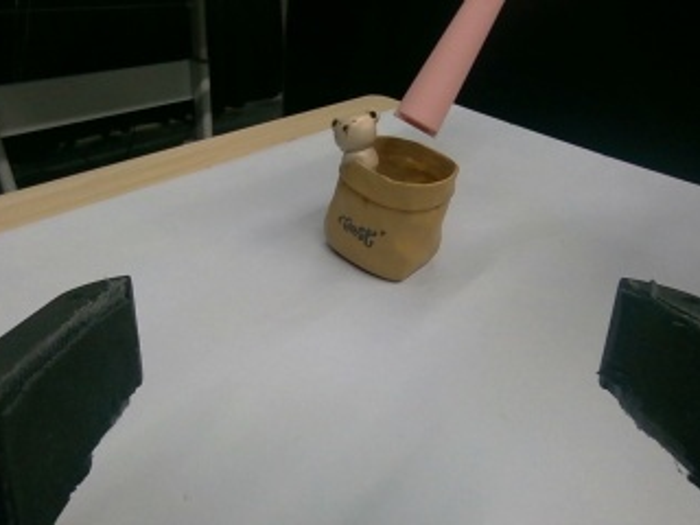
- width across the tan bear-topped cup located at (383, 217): 0.074 meters.
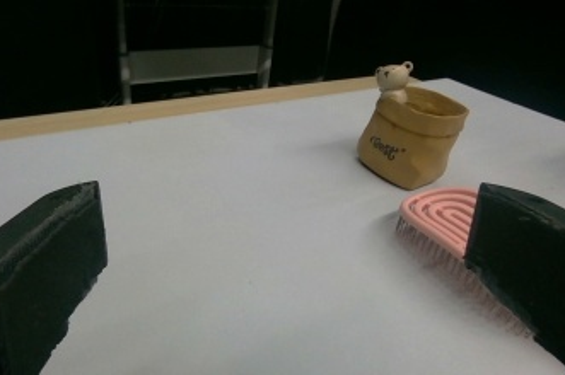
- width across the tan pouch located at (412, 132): 0.074 meters.
